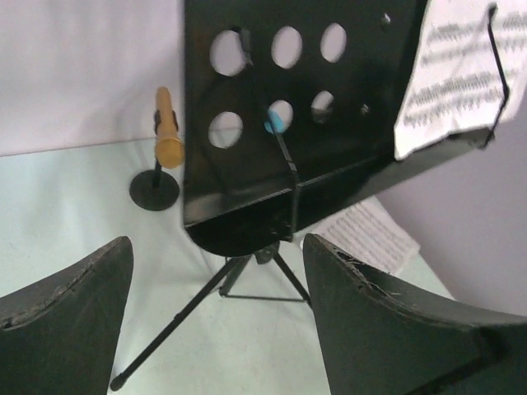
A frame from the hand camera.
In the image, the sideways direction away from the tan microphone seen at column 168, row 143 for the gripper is right.
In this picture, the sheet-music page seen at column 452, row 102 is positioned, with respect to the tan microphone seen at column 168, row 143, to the right.
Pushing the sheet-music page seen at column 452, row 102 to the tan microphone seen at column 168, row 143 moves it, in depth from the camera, farther
